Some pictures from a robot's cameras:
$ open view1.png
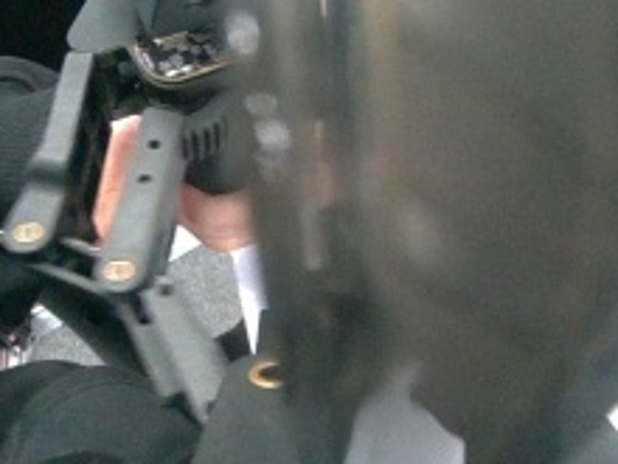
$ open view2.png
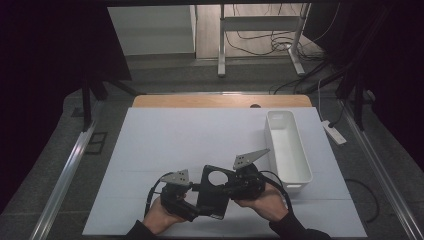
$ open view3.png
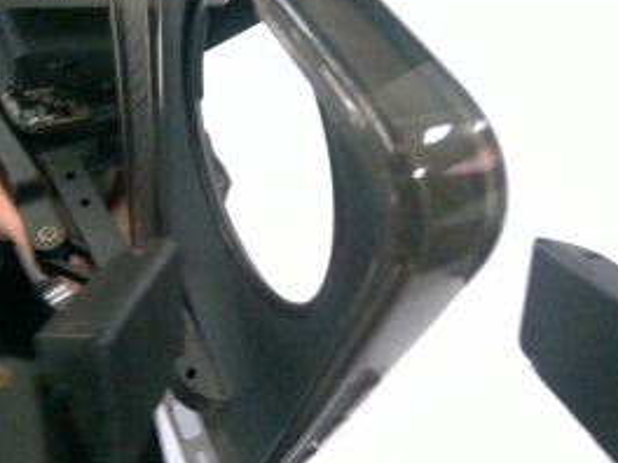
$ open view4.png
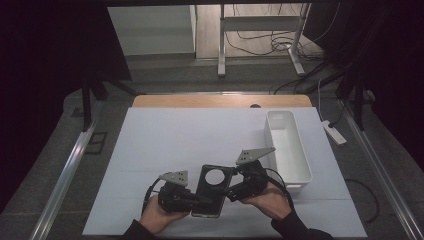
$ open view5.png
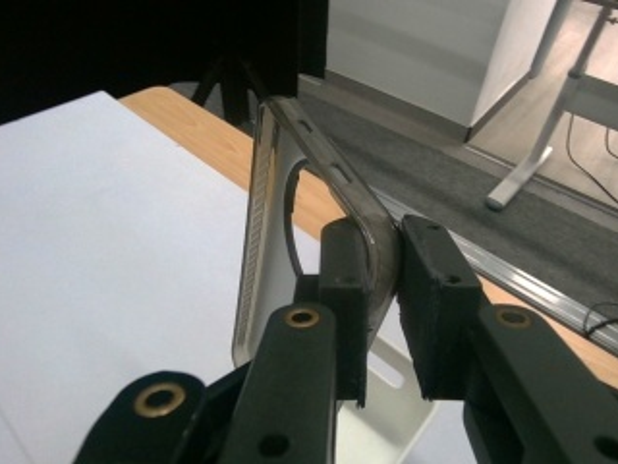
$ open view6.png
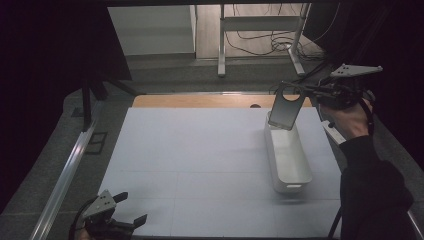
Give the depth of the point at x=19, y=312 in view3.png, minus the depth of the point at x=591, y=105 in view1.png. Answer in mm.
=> 343 millimeters
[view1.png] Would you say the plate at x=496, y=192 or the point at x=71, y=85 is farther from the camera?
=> The point at x=71, y=85
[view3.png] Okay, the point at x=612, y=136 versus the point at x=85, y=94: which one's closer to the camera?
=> The point at x=85, y=94
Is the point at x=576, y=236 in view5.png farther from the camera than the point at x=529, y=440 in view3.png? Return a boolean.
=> True
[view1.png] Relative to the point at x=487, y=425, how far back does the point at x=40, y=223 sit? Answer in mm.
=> 93 millimeters
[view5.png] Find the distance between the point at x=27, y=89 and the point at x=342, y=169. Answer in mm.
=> 1315 millimeters
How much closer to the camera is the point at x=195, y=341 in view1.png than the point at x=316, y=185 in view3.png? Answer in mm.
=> 175 millimeters
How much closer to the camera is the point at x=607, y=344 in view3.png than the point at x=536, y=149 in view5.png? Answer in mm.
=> 1494 millimeters
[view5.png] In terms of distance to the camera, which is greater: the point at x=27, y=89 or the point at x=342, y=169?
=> The point at x=27, y=89
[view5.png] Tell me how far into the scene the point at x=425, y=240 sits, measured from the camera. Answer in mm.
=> 91 millimeters
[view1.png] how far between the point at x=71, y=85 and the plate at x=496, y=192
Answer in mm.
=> 134 millimeters
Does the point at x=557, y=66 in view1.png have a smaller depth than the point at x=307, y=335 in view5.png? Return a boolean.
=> True
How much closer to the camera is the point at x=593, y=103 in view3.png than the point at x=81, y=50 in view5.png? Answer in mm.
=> 927 millimeters
